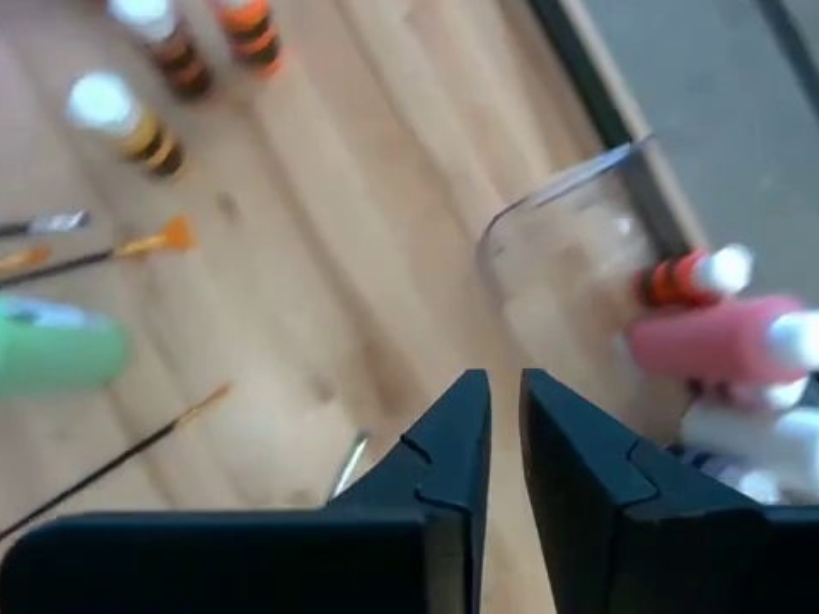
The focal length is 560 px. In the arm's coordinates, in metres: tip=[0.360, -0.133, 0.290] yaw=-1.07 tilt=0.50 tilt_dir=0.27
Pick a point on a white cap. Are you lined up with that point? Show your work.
White cap: pixel (809, 335)
Where the gripper would land: (425, 379)
Offset right in the image: about 0.179 m
Offset up in the image: about 0.024 m
Image right, in the arm's axes = (cos(yaw), sin(yaw)) = (cos(-1.07), sin(-1.07)) = (0.480, -0.877)
Image up, in the arm's axes = (-sin(yaw), cos(yaw)) = (0.877, 0.480)
Move = offset right * image right + offset up * image up = 0.179 * (0.480, -0.877) + 0.024 * (0.877, 0.480) = (0.107, -0.145) m
New position = tip + move = (0.360, -0.133) + (0.107, -0.145) = (0.467, -0.278) m
Distance to move = sqrt(0.107^2 + (-0.145)^2) = 0.180 m
Lined up (within 0.02 m)? 0.180 >= 0.02, so no
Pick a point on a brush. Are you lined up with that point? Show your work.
Brush: pixel (176, 237)
Where the gripper would land: (425, 379)
Offset right in the image: about -0.175 m
Offset up in the image: about 0.097 m
Image right, in the arm's axes = (cos(yaw), sin(yaw)) = (cos(-1.07), sin(-1.07)) = (0.480, -0.877)
Image up, in the arm's axes = (-sin(yaw), cos(yaw)) = (0.877, 0.480)
Move = offset right * image right + offset up * image up = -0.175 * (0.480, -0.877) + 0.097 * (0.877, 0.480) = (0.001, 0.200) m
New position = tip + move = (0.360, -0.133) + (0.001, 0.200) = (0.361, 0.067) m
Distance to move = sqrt(0.001^2 + 0.200^2) = 0.200 m
Lined up (within 0.02 m)? 0.200 >= 0.02, so no
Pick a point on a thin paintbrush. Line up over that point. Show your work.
Thin paintbrush: pixel (142, 446)
Where the gripper would land: (425, 379)
Offset right in the image: about -0.189 m
Offset up in the image: about -0.045 m
Image right, in the arm's axes = (cos(yaw), sin(yaw)) = (cos(-1.07), sin(-1.07)) = (0.480, -0.877)
Image up, in the arm's axes = (-sin(yaw), cos(yaw)) = (0.877, 0.480)
Move = offset right * image right + offset up * image up = -0.189 * (0.480, -0.877) + (-0.045) * (0.877, 0.480) = (-0.130, 0.144) m
New position = tip + move = (0.360, -0.133) + (-0.130, 0.144) = (0.230, 0.011) m
Distance to move = sqrt((-0.130)^2 + 0.144^2) = 0.194 m
Lined up before moving (within 0.02 m)? 0.194 >= 0.02, so no
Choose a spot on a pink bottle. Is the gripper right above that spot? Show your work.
Pink bottle: pixel (756, 340)
Where the gripper would land: (425, 379)
Offset right in the image: about 0.169 m
Offset up in the image: about 0.023 m
Image right, in the arm's axes = (cos(yaw), sin(yaw)) = (cos(-1.07), sin(-1.07)) = (0.480, -0.877)
Image up, in the arm's axes = (-sin(yaw), cos(yaw)) = (0.877, 0.480)
Move = offset right * image right + offset up * image up = 0.169 * (0.480, -0.877) + 0.023 * (0.877, 0.480) = (0.101, -0.137) m
New position = tip + move = (0.360, -0.133) + (0.101, -0.137) = (0.461, -0.270) m
Distance to move = sqrt(0.101^2 + (-0.137)^2) = 0.170 m
Lined up (within 0.02 m)? 0.170 >= 0.02, so no
